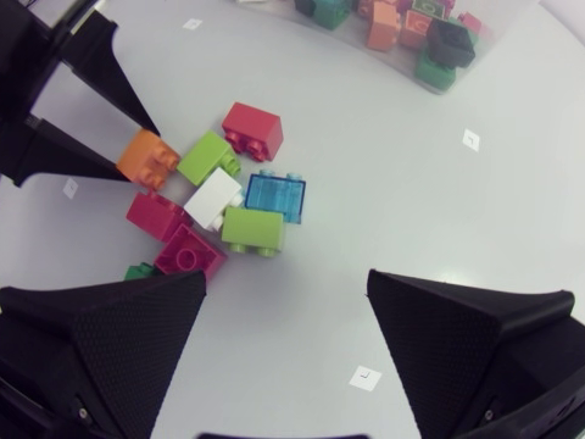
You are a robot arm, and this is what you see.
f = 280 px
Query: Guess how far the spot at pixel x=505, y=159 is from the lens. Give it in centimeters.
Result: 18.0
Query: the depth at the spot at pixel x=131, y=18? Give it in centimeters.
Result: 22.7
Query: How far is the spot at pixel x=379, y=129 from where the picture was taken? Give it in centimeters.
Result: 18.7
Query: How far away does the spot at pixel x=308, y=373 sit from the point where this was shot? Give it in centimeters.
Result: 16.1
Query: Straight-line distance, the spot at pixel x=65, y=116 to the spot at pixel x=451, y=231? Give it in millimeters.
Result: 375
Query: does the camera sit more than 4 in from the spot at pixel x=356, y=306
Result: Yes.
